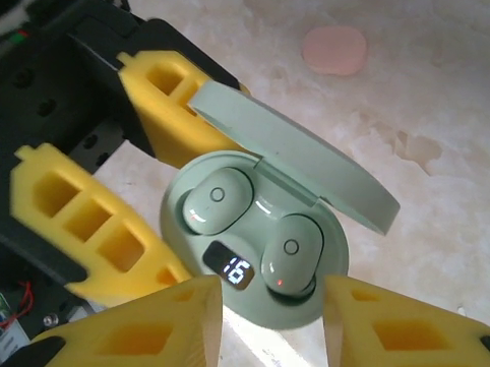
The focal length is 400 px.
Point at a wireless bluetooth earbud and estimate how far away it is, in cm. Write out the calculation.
Position in the image: (222, 197)
Opposite edges: (191, 228), (245, 175)
Apparent size = sqrt((245 - 191)^2 + (228 - 175)^2) = 76 px
Actual size: about 2.2 cm
Depth = focal length * actual size / apparent size = 400 * 2.2 / 76 = 11.6 cm
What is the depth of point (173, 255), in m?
0.111
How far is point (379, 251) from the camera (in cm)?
32.6
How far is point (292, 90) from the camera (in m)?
0.385
